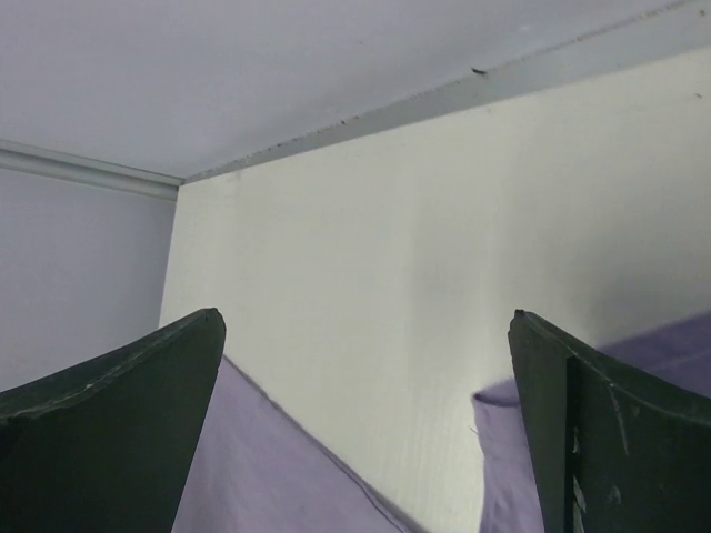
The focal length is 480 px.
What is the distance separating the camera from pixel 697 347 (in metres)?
0.12

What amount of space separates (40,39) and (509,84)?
0.24 m

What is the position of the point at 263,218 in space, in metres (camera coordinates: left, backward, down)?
(0.072, -0.379, -0.038)

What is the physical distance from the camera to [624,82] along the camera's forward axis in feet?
0.48

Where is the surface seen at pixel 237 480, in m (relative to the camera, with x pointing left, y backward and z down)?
(0.087, -0.357, 0.159)

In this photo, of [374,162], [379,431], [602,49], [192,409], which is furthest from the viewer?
[374,162]

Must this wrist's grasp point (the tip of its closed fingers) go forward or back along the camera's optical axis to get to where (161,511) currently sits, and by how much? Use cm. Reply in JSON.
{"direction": "back", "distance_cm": 3.7}

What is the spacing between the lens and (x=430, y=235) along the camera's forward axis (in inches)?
8.48

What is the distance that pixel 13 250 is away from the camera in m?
0.61

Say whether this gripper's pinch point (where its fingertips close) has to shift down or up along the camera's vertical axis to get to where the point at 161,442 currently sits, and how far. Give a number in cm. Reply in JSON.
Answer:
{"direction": "down", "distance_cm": 2.3}

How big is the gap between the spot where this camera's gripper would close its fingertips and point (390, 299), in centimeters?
8.5

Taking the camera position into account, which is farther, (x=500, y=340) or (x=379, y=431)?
(x=379, y=431)

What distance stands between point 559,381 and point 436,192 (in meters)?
0.13

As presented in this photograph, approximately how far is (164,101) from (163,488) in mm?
281

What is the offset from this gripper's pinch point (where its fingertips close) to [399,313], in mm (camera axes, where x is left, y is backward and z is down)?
(-19, -77, 5)

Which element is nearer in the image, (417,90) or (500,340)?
(500,340)

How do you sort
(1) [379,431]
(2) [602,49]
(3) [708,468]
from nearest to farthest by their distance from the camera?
(3) [708,468] → (2) [602,49] → (1) [379,431]

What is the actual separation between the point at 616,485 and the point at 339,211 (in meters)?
0.23

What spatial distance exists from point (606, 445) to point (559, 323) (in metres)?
0.08

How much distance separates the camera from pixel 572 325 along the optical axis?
15.2cm

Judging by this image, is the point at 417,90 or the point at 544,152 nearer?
the point at 544,152

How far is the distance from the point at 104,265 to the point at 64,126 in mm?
265

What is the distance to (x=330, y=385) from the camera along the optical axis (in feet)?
0.88

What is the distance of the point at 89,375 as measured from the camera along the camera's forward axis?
9.3 cm

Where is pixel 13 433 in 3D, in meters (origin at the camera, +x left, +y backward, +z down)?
(0.048, -0.069, 0.023)

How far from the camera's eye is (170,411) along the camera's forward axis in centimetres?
11.6

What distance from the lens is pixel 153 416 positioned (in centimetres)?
10.8
